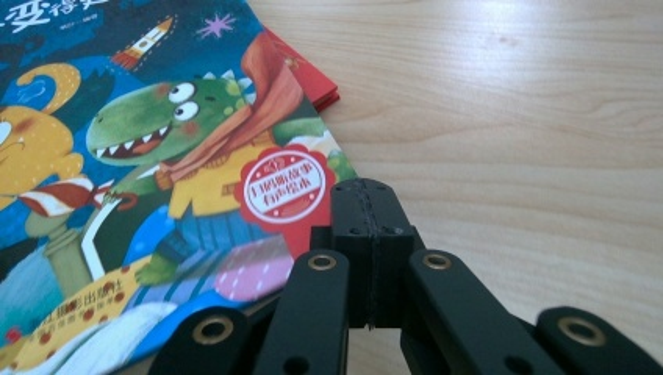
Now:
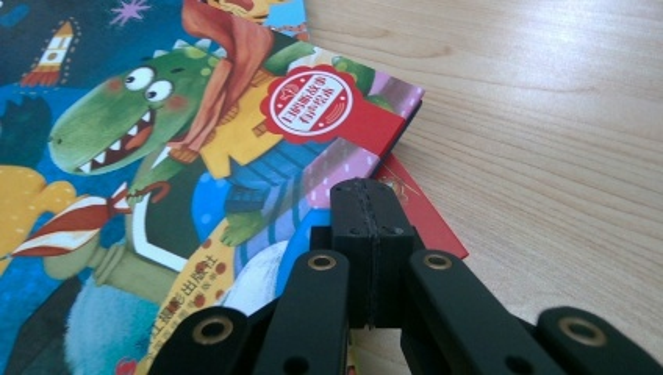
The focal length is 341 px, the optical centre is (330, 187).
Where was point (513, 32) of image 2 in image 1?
out of view
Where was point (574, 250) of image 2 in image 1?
[410, 83]
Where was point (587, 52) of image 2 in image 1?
out of view
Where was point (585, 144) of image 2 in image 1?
[418, 28]
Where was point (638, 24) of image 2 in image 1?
out of view
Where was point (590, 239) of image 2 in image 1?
[420, 76]
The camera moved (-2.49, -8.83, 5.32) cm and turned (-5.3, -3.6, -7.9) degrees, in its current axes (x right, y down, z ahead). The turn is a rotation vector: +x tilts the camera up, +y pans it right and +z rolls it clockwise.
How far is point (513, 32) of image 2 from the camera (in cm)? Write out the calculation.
Same point in image 1: out of view, so can't triangulate
Depth ≈ 17.1 cm
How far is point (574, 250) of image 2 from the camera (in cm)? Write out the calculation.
Same point in image 1: (410, 83)
Lens distortion: small
Corrected for the turn = (410, 83) rotated by (5.3, 3.6, 7.9) degrees = (453, 60)
Shift in y = 60 − 250 = -190 px
Pixels from centre = 60 − 187 = -127 px
Depth = (focal length × move down − pixels from centre × move ahead) ÷ shift = (341 × (-8.83) − (-127) × 5.32) ÷ (-190) = (-3011.03 − (-675.64)) ÷ (-190) = -2335.39 ÷ (-190) = 12.3 cm
